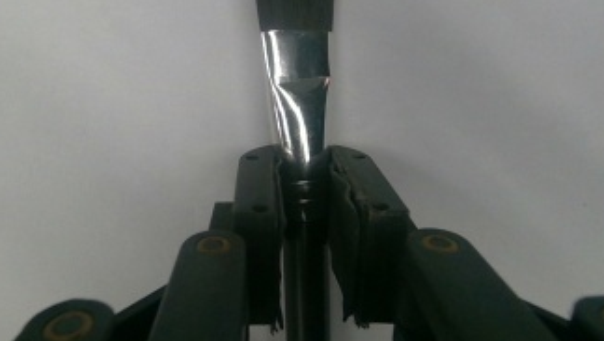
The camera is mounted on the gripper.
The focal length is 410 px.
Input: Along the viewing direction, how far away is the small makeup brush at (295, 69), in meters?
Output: Somewhere near 0.085 meters.
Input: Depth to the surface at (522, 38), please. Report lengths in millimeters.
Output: The camera is 107 millimeters from the surface at (522, 38).
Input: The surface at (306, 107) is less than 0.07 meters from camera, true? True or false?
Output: False
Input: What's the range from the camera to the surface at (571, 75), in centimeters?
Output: Its depth is about 11.0 centimeters.
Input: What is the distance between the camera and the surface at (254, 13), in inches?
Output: Roughly 3.8 inches from the viewpoint.
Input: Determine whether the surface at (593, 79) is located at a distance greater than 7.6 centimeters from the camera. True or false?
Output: True
